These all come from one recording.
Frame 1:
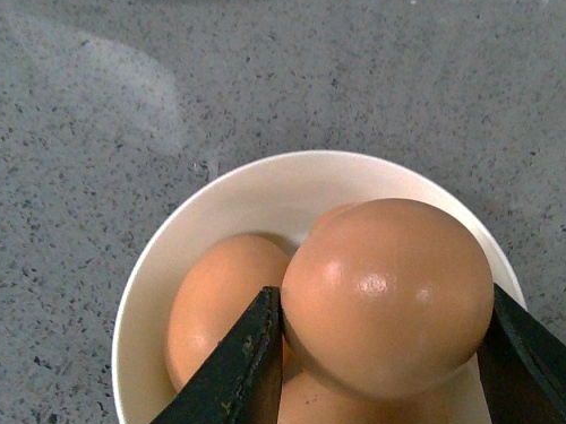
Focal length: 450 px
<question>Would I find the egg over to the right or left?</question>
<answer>right</answer>
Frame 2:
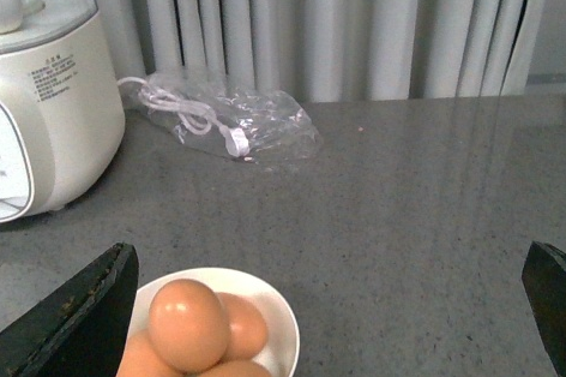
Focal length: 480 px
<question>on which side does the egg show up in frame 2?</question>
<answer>left</answer>
